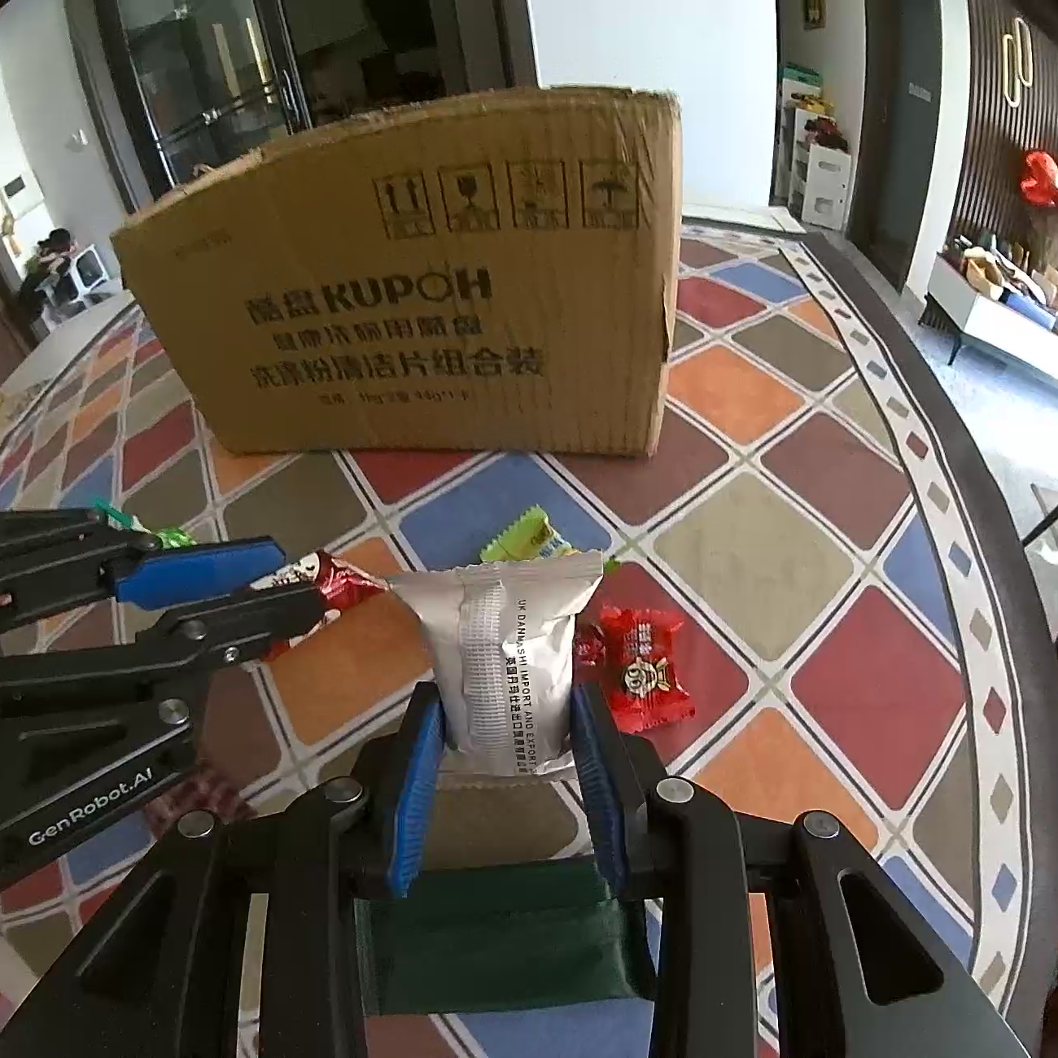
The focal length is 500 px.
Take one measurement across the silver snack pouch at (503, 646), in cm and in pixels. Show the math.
True span ≈ 5.1 cm
Edges: (494, 562), (518, 776)
Apparent span = √((518 − 494)² + (776 − 562)²) = 215 px
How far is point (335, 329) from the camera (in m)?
0.17
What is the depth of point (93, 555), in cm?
11.0
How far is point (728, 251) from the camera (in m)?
0.35
